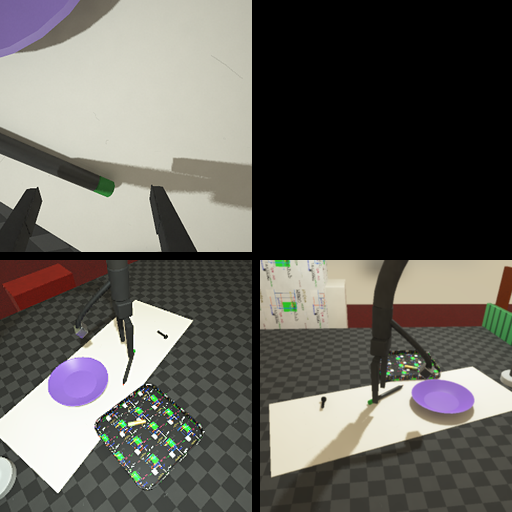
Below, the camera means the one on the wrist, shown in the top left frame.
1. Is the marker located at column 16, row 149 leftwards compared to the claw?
Yes.
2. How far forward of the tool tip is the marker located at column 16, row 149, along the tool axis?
Around 21 millimeters.
